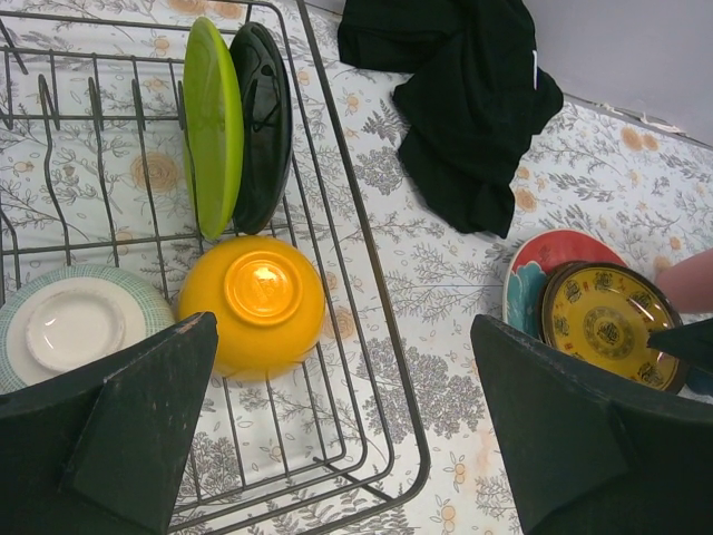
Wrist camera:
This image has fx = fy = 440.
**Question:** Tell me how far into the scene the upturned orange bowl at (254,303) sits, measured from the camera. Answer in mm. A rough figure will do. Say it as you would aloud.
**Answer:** Two hundred eighty-two millimetres

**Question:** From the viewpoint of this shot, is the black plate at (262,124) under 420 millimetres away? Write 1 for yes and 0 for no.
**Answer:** 1

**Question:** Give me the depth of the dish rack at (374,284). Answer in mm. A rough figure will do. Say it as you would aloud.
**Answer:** Four hundred eight millimetres

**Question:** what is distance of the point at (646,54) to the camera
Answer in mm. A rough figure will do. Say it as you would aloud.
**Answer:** Five hundred seventy-one millimetres

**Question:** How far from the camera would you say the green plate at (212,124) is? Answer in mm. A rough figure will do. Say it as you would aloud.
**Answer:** Two hundred eighty-one millimetres

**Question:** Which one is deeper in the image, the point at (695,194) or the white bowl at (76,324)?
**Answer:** The point at (695,194)

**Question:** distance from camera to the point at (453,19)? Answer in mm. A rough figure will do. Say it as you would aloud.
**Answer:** Four hundred fifty-seven millimetres

